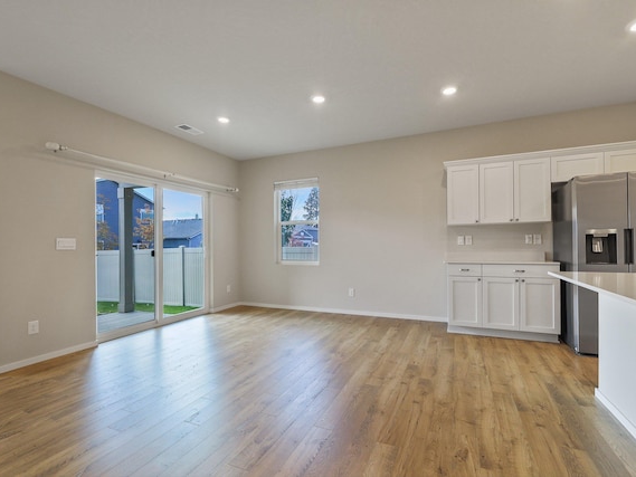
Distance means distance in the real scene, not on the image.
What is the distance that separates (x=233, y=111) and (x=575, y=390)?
4280 mm

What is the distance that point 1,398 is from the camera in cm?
240

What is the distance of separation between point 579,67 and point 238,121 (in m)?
3.67

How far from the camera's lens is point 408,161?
4723 millimetres

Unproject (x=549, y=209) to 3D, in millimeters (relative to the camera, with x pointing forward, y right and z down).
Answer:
(3692, 2755, -346)

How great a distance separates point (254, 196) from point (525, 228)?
438 centimetres

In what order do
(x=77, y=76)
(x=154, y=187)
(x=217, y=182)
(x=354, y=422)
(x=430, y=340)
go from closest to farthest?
1. (x=354, y=422)
2. (x=77, y=76)
3. (x=430, y=340)
4. (x=154, y=187)
5. (x=217, y=182)

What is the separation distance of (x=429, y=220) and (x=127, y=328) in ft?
14.2

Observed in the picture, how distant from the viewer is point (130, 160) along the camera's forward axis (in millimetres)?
4061

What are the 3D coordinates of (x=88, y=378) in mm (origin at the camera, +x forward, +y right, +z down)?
(2738, -1958, 1195)

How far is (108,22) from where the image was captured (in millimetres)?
2306

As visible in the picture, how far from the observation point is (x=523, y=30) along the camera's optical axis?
2363 millimetres

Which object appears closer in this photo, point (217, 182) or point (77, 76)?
point (77, 76)

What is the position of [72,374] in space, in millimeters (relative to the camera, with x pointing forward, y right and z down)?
(2809, -2153, 1195)

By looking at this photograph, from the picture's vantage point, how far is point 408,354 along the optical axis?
321cm

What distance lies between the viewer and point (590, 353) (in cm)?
311

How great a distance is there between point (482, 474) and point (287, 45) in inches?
122

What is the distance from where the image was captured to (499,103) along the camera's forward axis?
361cm

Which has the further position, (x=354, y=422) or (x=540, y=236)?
(x=540, y=236)

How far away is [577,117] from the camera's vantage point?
384 centimetres

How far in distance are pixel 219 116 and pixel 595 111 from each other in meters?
4.61

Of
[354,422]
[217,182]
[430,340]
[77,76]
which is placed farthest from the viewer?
[217,182]

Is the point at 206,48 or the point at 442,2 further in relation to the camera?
the point at 206,48
